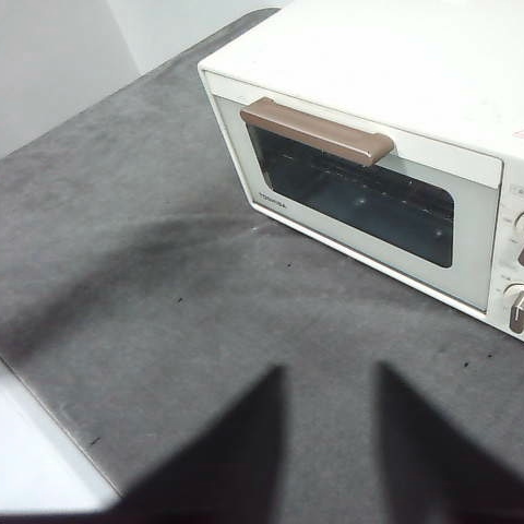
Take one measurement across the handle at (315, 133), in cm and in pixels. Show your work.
Physical size ≈ 2.3 cm
Edge pixels: (311, 146), (320, 118)
Size in pixels = √((320 − 311)² + (146 − 118)²) = 29 px
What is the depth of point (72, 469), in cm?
42.1
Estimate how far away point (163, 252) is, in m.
0.586
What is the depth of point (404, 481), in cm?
9.0
